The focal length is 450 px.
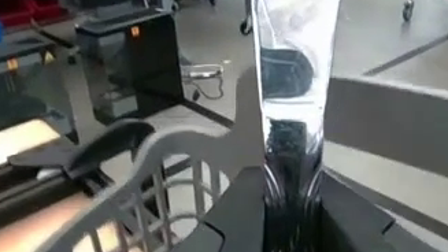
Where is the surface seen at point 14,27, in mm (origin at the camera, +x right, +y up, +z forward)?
(-1546, 725, 3277)

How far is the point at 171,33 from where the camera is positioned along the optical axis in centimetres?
235.2

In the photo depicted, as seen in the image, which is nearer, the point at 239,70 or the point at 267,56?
the point at 267,56

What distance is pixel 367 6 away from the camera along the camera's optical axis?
404.4 cm

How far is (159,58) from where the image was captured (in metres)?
2.35

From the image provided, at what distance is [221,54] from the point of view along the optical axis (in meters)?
3.17

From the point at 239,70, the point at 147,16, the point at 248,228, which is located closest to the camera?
the point at 248,228

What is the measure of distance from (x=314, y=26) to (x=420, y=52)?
3198 mm

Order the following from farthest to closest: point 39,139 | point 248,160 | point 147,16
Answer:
point 147,16
point 39,139
point 248,160

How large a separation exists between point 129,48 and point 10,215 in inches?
74.64

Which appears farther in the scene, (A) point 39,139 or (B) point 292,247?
(A) point 39,139

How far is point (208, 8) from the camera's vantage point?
4331 mm

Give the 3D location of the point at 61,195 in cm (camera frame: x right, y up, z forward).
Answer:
(-14.9, -6.3, 41.3)

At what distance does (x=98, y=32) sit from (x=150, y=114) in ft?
1.77

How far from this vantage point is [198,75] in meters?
2.75

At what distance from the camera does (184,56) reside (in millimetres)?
3164

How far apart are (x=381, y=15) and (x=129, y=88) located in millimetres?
2477

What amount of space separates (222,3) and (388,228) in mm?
4548

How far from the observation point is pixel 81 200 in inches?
16.12

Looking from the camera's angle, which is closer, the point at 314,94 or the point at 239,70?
the point at 314,94

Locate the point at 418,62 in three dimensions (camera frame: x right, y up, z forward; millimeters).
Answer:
(1264, 413, 2809)

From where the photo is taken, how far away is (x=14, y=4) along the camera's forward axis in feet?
10.70
